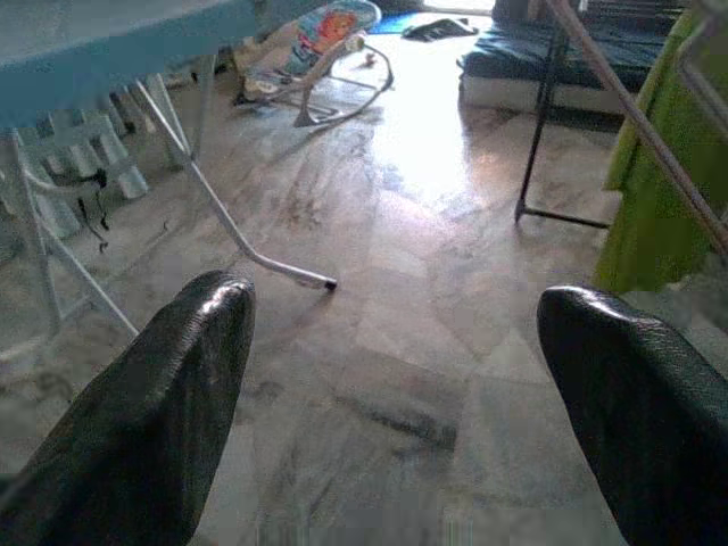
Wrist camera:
Operator: distance camera the surface at (322, 200)
Round it.
Robot: 149 cm
Operator: distance camera the dark metal rack at (536, 142)
Round it.
Robot: 132 cm
Operator: distance camera the surface at (141, 41)
Round it.
Robot: 44 cm
Operator: distance camera the surface at (397, 425)
Round it.
Robot: 91 cm
Operator: distance camera the surface at (528, 373)
Round it.
Robot: 99 cm
Operator: distance camera the surface at (214, 402)
Round it.
Robot: 8 cm
Operator: Judge whether the surface at (503, 352) lies more than 250 cm away from the camera. Answer yes or no.
Robot: no
